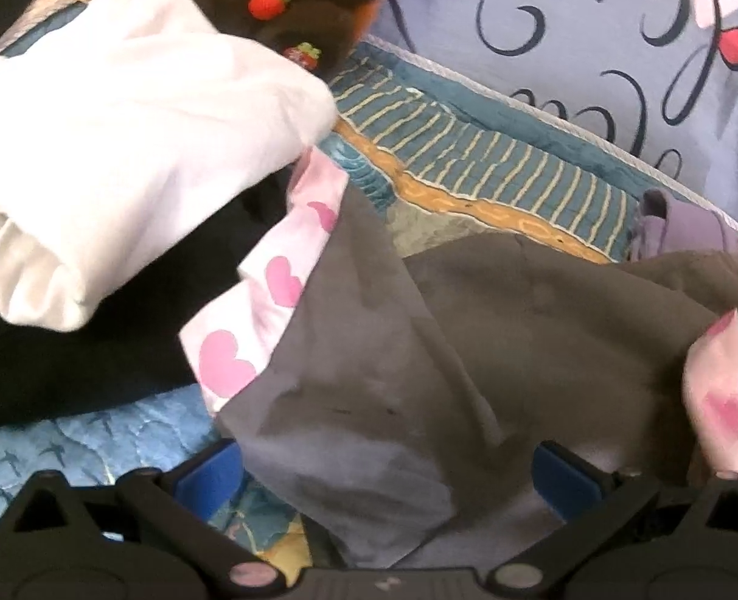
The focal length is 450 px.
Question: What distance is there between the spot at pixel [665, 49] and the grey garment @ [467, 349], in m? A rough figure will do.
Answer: 0.36 metres.

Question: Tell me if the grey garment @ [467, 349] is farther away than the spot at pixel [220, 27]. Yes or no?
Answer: No.

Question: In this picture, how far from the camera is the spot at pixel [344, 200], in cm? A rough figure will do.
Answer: 23 centimetres.

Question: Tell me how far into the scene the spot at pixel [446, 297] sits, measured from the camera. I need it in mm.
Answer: 227 millimetres.

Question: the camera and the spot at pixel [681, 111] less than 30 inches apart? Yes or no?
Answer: Yes.

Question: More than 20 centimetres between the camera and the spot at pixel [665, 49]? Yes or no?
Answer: Yes.

